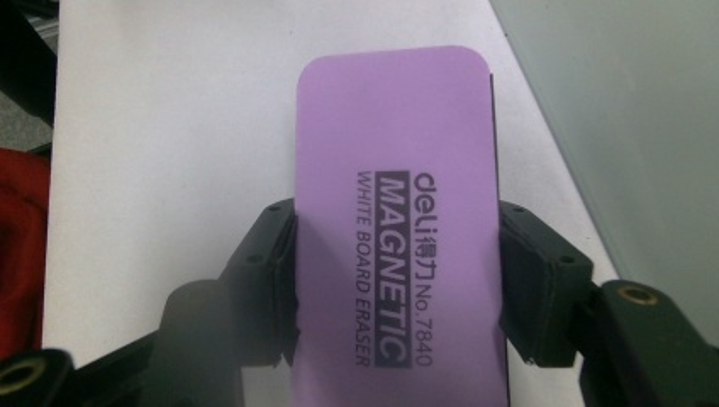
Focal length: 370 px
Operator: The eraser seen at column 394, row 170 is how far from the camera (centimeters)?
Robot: roughly 8.0 centimeters
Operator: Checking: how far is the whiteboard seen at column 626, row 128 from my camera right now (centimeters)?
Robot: roughly 10.9 centimeters
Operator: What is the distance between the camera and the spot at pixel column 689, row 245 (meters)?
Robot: roughly 0.098 meters
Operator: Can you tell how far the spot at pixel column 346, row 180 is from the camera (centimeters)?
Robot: roughly 8.2 centimeters
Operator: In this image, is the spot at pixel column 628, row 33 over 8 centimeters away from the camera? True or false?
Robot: true
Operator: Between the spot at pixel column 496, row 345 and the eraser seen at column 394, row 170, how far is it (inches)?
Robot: roughly 1.6 inches
